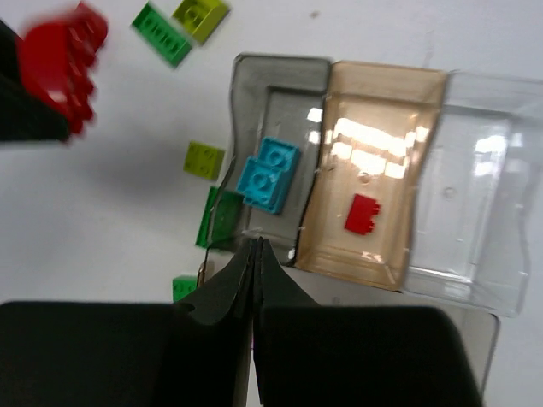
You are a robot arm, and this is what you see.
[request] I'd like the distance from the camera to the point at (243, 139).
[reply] 12.0in from the camera.
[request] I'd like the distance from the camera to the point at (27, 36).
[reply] 5.8in from the camera.
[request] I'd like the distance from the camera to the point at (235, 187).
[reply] 12.2in from the camera.
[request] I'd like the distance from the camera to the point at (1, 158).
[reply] 16.3in from the camera.
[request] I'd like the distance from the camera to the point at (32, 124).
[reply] 6.4in from the camera.
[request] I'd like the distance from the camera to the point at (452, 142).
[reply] 11.4in from the camera.
